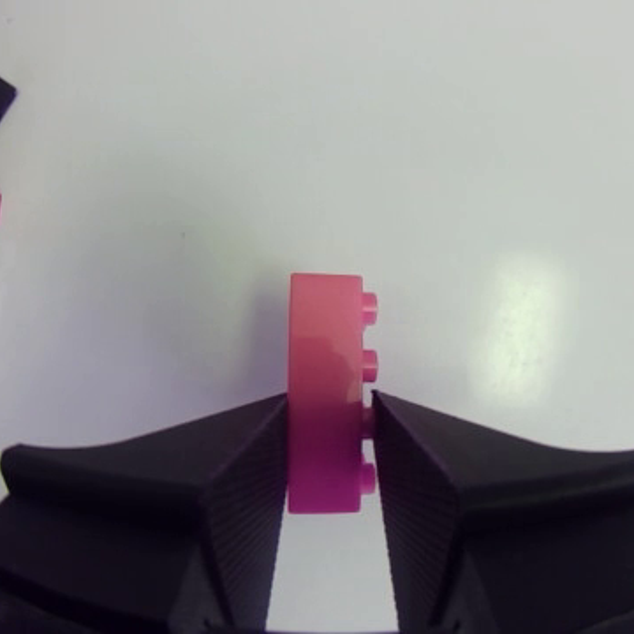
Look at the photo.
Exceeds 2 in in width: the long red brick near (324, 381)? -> No.
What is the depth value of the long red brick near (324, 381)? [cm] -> Around 11.9 cm.
